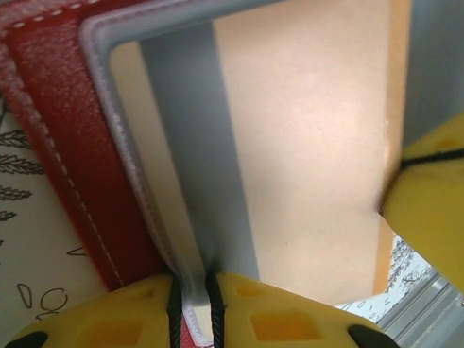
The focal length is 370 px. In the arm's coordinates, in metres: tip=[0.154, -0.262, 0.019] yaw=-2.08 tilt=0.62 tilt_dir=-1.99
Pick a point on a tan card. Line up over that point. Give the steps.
Tan card: pixel (301, 133)
Where the gripper would land: (198, 286)
Error right in the image: about 0.016 m
Error up in the image: about 0.042 m
Image right, in the arm's axes = (cos(yaw), sin(yaw)) = (cos(-2.08), sin(-2.08)) = (-0.487, -0.873)
Image up, in the arm's axes = (-sin(yaw), cos(yaw)) = (0.873, -0.487)
Move = error right * image right + error up * image up = 0.016 * (-0.487, -0.873) + 0.042 * (0.873, -0.487) = (0.029, -0.034) m
New position = tip + move = (0.154, -0.262) + (0.029, -0.034) = (0.183, -0.296) m
Length of the move = sqrt(0.029^2 + (-0.034)^2) = 0.045 m
Already lined up (within 0.02 m)? 0.045 >= 0.02, so no
